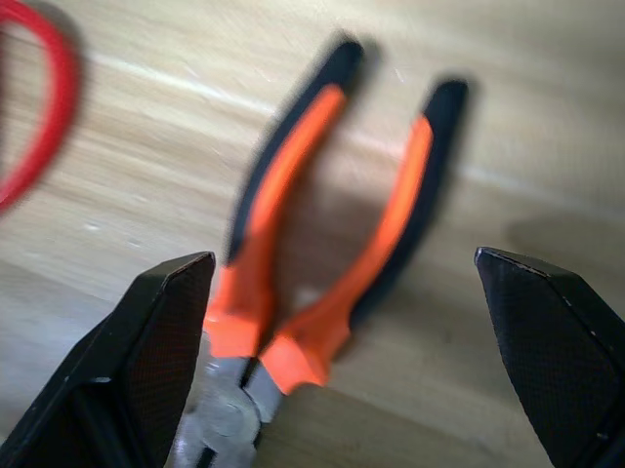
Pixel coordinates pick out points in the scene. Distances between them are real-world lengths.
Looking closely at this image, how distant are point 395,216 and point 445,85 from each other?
0.143ft

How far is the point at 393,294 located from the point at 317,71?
7.4 centimetres

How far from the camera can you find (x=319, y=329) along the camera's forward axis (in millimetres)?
110

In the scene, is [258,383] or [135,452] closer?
[135,452]

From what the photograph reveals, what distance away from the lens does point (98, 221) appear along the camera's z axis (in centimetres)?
13.5

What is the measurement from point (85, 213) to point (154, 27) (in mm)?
72

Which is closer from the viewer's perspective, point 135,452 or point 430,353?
point 135,452

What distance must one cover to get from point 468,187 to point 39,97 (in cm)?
15.6

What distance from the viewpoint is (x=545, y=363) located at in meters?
0.074

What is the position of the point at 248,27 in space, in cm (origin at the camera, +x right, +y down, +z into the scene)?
(-2.1, -7.2, 13.5)

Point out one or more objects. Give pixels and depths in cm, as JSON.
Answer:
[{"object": "pliers", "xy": [384, 237], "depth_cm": 11.4}]

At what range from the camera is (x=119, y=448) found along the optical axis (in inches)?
2.36

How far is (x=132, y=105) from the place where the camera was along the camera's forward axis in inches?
5.40

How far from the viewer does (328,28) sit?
131mm

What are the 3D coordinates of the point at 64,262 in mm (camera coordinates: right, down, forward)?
(-86, 11, 136)

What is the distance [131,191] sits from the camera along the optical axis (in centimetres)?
13.5

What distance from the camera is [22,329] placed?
0.446 feet

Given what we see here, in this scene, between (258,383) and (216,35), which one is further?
(216,35)
